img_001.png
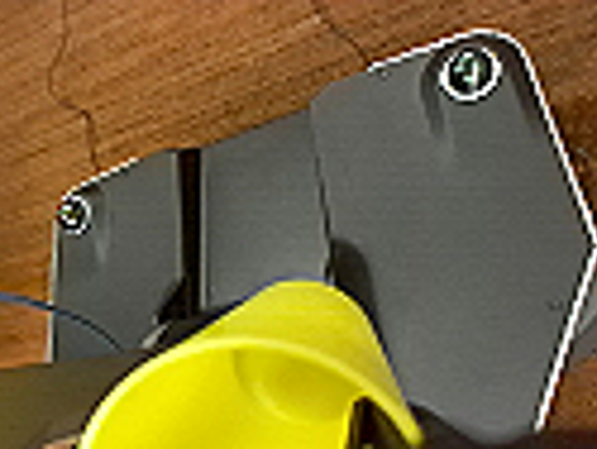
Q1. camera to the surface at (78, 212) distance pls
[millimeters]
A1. about 621 millimetres

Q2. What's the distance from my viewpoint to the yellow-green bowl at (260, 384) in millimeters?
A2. about 165 millimetres

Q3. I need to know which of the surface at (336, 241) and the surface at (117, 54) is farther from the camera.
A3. the surface at (117, 54)

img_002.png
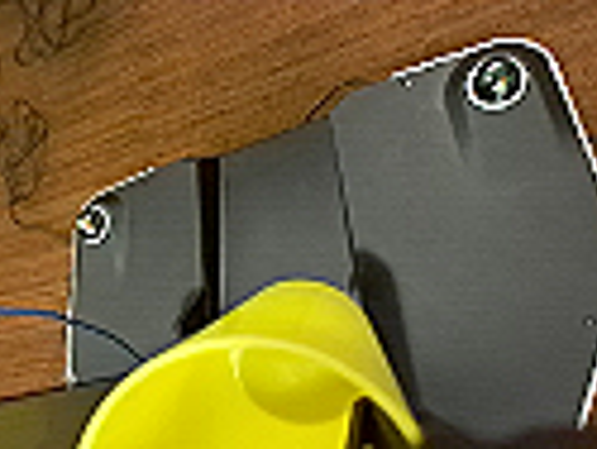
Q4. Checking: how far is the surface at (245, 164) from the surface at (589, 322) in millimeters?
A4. about 438 millimetres

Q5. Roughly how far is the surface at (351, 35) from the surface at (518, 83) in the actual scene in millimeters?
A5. about 406 millimetres

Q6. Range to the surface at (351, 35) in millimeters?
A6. about 744 millimetres

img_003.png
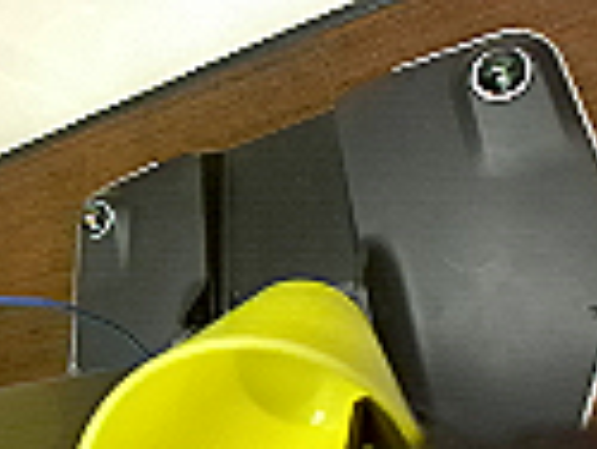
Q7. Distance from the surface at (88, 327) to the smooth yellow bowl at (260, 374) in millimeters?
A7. about 511 millimetres

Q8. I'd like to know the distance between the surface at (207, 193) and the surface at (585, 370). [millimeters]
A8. about 449 millimetres

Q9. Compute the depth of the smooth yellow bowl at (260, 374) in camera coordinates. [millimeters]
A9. about 166 millimetres

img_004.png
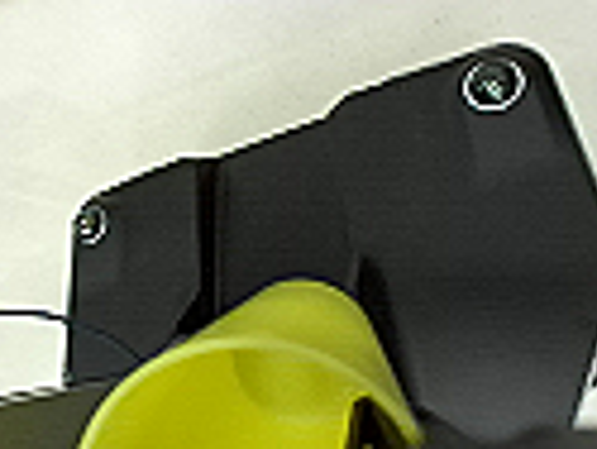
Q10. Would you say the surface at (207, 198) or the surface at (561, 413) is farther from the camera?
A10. the surface at (207, 198)

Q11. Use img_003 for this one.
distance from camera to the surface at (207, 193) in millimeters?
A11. about 573 millimetres

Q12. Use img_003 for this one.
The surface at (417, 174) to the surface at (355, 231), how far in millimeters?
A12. about 87 millimetres

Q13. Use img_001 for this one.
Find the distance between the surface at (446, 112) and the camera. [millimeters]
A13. about 434 millimetres

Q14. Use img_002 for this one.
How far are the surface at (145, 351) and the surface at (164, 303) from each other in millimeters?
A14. about 61 millimetres

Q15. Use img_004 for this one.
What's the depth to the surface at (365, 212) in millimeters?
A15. about 445 millimetres

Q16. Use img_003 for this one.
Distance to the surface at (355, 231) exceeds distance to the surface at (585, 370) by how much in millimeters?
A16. about 121 millimetres

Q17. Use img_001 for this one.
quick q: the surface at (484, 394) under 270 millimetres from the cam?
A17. no

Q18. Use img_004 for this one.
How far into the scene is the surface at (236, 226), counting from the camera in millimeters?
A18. about 567 millimetres

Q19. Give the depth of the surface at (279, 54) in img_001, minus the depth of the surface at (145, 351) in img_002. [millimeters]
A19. 197 millimetres

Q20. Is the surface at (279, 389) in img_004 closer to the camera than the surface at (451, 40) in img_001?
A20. yes

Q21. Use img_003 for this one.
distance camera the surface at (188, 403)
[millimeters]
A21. about 142 millimetres

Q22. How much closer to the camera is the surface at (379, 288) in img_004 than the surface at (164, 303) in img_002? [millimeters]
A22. 132 millimetres

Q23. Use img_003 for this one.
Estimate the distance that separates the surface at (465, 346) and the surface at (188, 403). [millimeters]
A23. about 297 millimetres

